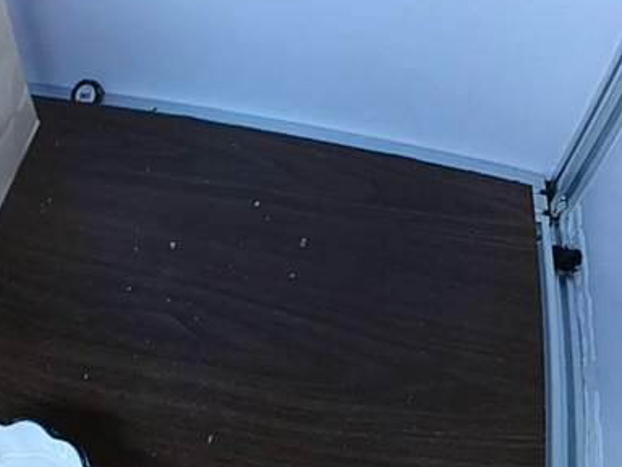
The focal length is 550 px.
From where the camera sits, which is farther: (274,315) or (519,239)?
(519,239)

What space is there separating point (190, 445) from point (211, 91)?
37.3 centimetres

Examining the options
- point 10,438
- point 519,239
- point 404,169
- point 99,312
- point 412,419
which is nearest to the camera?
point 10,438

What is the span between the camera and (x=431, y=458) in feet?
1.207

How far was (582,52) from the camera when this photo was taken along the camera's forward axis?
45.4cm

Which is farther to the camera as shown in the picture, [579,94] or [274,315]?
[579,94]

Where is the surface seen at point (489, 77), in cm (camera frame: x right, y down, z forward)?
(17.3, -15.2, 50.0)

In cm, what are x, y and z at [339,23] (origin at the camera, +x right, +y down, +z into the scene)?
(2.6, -19.6, 49.0)

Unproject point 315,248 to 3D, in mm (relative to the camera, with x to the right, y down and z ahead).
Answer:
(3, 13, 475)

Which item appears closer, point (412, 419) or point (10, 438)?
point (10, 438)

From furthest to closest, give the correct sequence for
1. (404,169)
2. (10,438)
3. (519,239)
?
1. (404,169)
2. (519,239)
3. (10,438)

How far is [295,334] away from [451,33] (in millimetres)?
303

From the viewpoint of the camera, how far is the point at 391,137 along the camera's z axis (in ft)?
1.904

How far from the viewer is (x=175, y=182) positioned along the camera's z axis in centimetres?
50.7

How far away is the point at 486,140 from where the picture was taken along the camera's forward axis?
0.560 m

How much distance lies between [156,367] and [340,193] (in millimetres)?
233

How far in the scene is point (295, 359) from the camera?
410 millimetres

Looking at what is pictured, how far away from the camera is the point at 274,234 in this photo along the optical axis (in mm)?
481

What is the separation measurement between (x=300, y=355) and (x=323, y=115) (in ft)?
0.901

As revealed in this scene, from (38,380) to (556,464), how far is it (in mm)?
403

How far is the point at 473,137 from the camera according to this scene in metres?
0.559

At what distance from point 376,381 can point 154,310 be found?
18.2 centimetres

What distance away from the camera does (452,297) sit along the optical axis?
0.455 m
